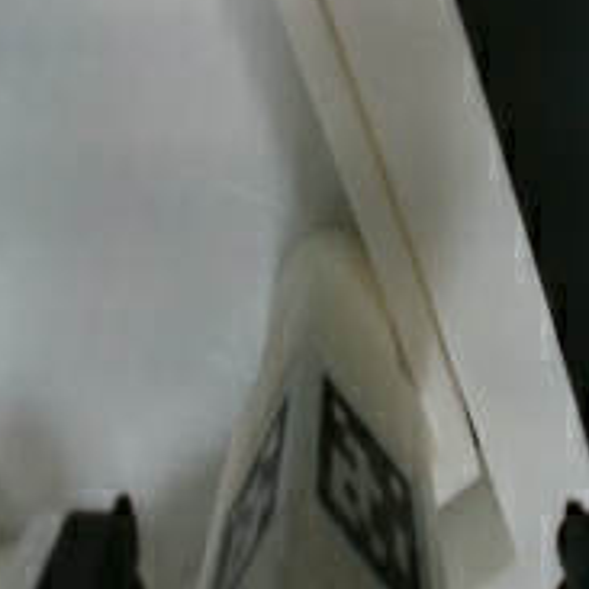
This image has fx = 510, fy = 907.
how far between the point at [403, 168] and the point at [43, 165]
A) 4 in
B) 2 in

A) 4 in

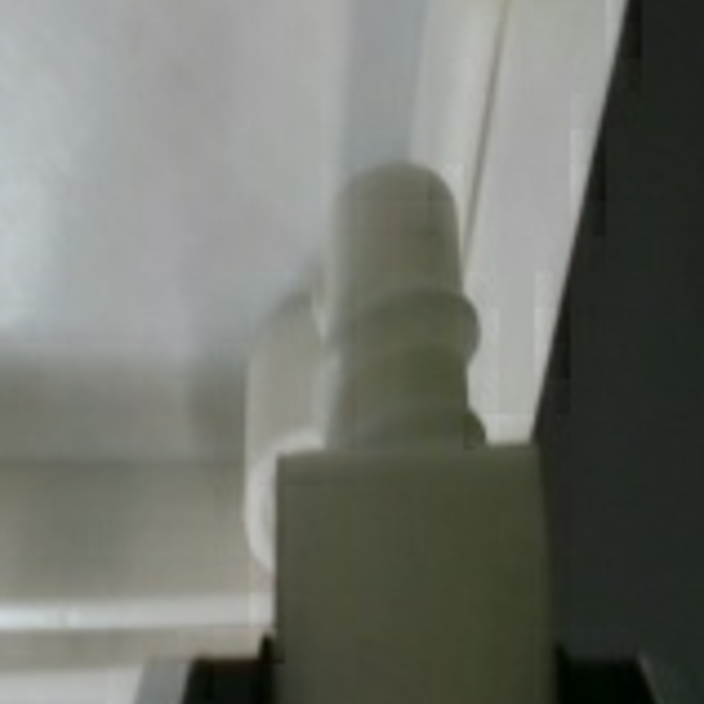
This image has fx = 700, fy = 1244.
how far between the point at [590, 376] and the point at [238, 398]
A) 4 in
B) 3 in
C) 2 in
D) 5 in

A) 4 in

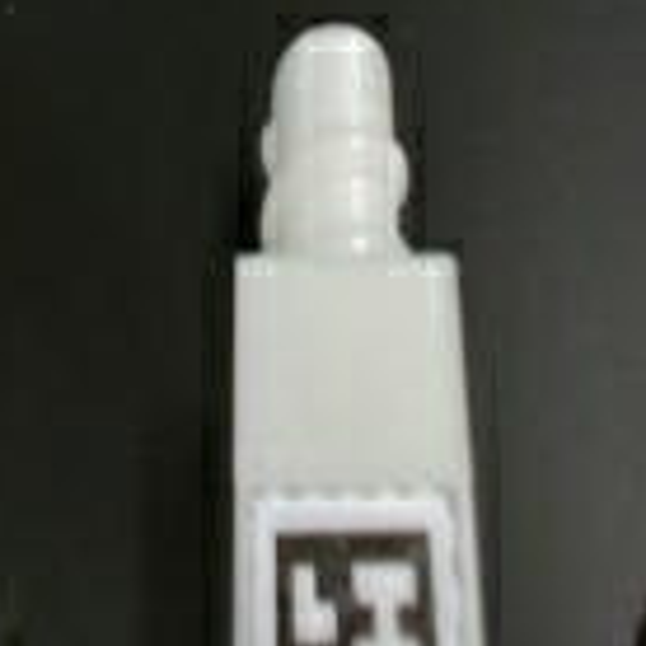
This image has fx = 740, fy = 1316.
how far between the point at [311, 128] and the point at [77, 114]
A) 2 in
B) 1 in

A) 2 in

